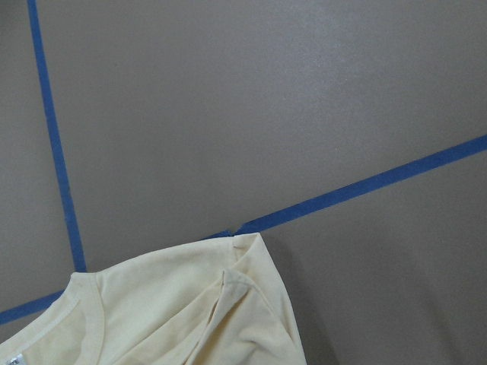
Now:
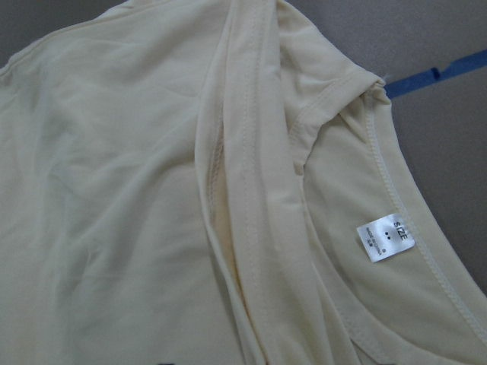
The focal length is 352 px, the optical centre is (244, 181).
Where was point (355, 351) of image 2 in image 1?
out of view
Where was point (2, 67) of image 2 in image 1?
out of view
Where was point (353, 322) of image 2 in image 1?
out of view
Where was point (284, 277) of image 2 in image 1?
out of view
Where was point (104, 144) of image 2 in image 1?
out of view
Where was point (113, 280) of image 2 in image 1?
out of view
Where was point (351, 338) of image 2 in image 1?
out of view
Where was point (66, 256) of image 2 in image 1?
out of view
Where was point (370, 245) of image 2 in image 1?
out of view
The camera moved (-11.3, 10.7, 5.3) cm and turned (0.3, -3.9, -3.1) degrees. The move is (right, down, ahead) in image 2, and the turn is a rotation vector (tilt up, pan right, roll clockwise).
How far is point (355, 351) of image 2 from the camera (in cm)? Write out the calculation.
Same point in image 1: out of view, so can't triangulate
Depth ≈ 18.3 cm
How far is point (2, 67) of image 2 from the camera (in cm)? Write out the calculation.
Same point in image 1: out of view, so can't triangulate
Depth ≈ 31.9 cm
